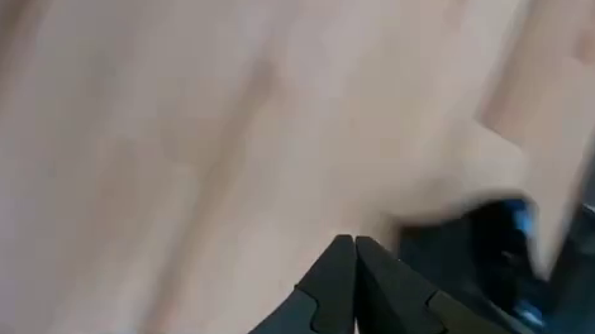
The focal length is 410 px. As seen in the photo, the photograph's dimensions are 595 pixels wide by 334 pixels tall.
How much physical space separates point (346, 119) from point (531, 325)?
0.520ft

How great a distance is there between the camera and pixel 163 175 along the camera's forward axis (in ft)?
0.625

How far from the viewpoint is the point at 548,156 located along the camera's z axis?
0.244m

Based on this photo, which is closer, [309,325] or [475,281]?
[309,325]

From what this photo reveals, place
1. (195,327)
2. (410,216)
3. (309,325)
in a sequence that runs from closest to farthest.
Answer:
(309,325) < (195,327) < (410,216)

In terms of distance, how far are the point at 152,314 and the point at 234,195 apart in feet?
0.221

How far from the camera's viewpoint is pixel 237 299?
202 mm

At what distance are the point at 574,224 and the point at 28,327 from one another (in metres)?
0.305

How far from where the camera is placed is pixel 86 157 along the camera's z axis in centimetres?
18.2

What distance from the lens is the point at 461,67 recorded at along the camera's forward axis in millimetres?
226

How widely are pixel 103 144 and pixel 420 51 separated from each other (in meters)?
0.163

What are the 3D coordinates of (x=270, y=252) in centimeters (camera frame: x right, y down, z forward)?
(-1.3, 4.3, 20.5)

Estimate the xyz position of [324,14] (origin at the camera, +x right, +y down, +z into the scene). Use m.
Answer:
(0.014, -0.075, 0.205)

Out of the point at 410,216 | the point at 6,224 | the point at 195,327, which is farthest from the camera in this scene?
the point at 410,216

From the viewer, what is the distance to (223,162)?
0.197 m

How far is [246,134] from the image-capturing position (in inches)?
7.83

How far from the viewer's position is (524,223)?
222mm

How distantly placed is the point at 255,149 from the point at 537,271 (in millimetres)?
177

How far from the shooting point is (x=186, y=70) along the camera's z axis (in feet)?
0.625

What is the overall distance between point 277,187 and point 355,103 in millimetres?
59

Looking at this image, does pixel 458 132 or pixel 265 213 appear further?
pixel 458 132

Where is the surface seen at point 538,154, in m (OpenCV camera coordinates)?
(0.148, -0.008, 0.242)

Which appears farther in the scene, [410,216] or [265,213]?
[410,216]
